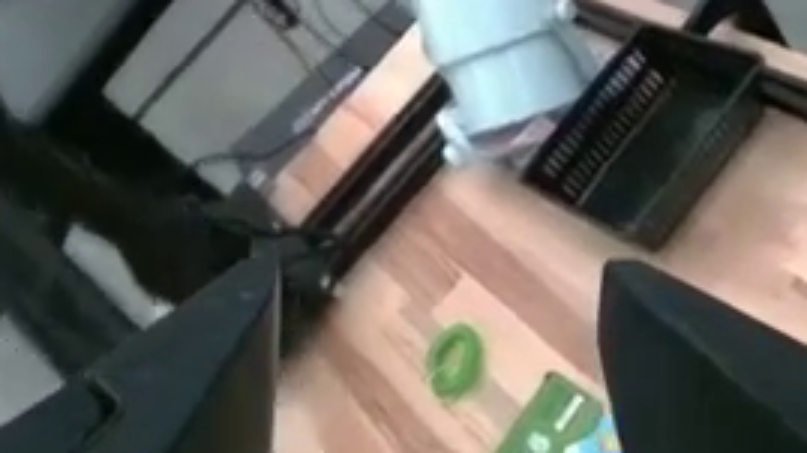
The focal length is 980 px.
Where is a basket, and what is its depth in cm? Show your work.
Position in the image: (631, 157)
Edge pixels: (586, 215), (719, 45)
Span in the image = √((719 - 586)² + (215 - 45)²) = 216 px
Real span ≈ 15.3 cm
Depth = focal length × real span / span in the image = 980 × 15.3 / 216 = 69.4 cm
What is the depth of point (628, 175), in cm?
70.8
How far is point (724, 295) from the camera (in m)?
0.62
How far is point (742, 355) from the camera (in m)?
0.08
